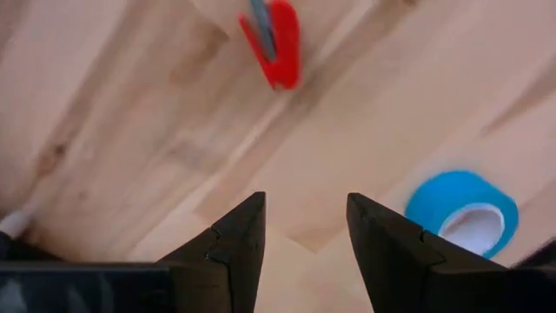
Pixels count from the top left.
1. Relative to the claw's center line in the wrist camera, how far up or down is the blue tape roll @ column 461, row 211?
30 mm down.
2. Is the gap between the fingertips and the small red staple remover @ column 274, row 41 smaller than 39 mm?
No.
3. To get my fingers lined up with the blue tape roll @ column 461, row 211, which way and how far do I move sideways?
97 mm to the right.
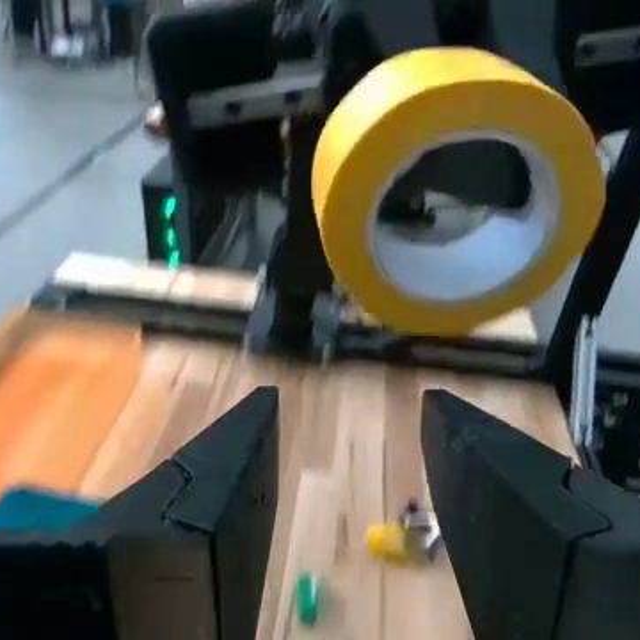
4. Relative to the claw's center line in the wrist camera, how far up or down is the roll @ column 457, row 185?
37 mm up.
5. To get my fingers lined up with the roll @ column 457, row 185, which way and how far do I move sideways?
33 mm to the right.
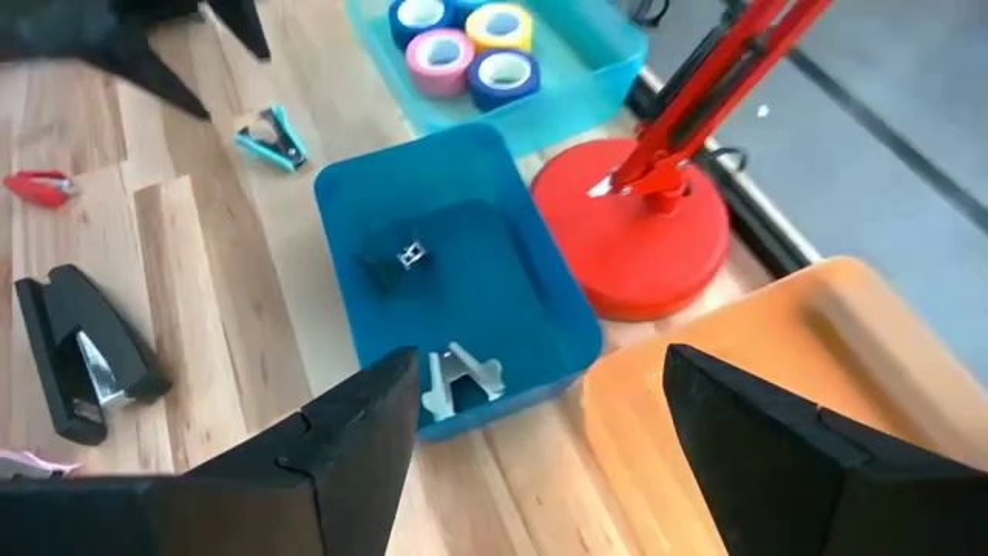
6. Relative to the claw's center line in the wrist camera, how far up or down is the white stapler remover @ column 488, row 376?
102 mm down.
7. To get my fingers lined up with the white stapler remover @ column 488, row 376, which way and how far do I move sideways?
21 mm to the left.
